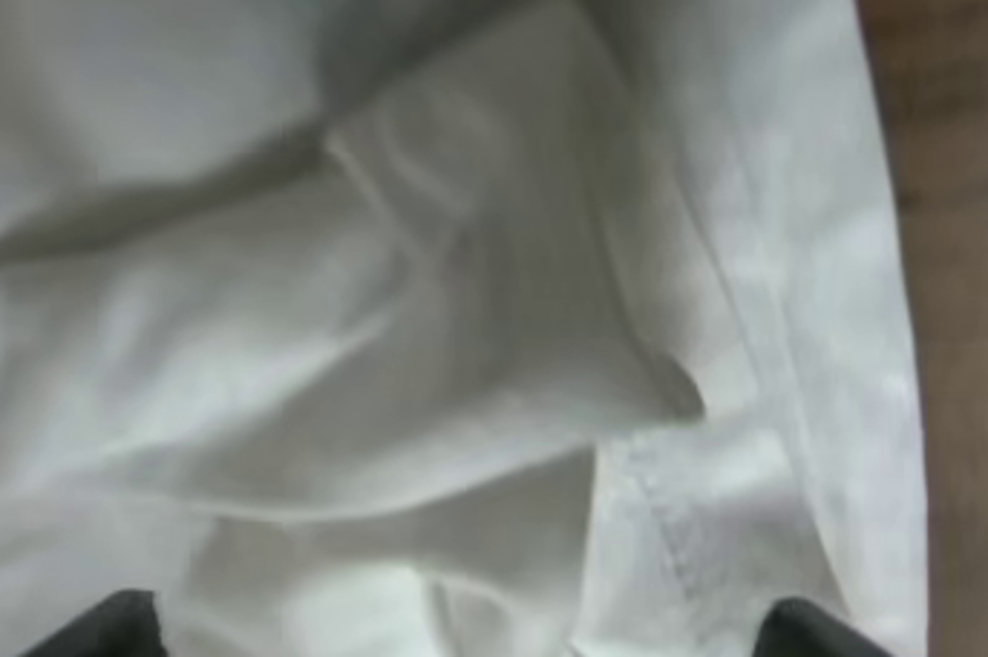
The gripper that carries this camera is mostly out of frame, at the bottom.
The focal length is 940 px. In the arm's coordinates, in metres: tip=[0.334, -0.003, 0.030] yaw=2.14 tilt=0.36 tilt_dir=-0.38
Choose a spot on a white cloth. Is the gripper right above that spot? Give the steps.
White cloth: at (15, 347)
Spot straight below the gripper: (514, 480)
Error right in the image ≈ -0.073 m
Error up in the image ≈ 0.001 m
Image right, in the arm's axes = (cos(yaw), sin(yaw)) = (cos(2.14), sin(2.14)) = (-0.539, 0.842)
Image up, in the arm's axes = (-sin(yaw), cos(yaw)) = (-0.842, -0.539)
Move = error right · image right + error up · image up = -0.073 · (-0.539, 0.842) + 0.001 · (-0.842, -0.539) = (0.039, -0.062) m
Goal = tip + move = (0.334, -0.003) + (0.039, -0.062) = (0.373, -0.065) m
Length of the move = √(0.039² + (-0.062)²) = 0.073 m
Lined up (within 0.02 m)? 0.073 ≥ 0.02, so no
